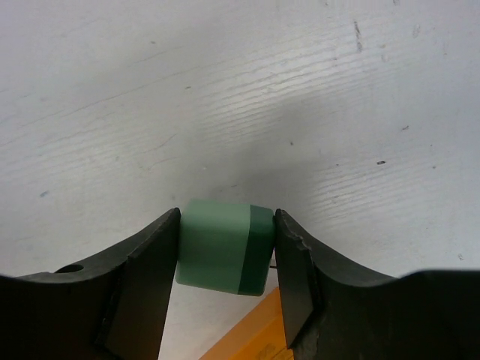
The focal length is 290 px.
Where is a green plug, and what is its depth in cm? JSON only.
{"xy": [220, 248], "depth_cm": 13.5}
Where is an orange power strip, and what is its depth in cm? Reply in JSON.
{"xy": [244, 339], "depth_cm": 18.0}
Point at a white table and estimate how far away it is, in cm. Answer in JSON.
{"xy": [225, 90], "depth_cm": 17.0}
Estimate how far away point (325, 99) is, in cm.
16.2
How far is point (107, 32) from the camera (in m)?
0.17
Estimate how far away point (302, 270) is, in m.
0.08
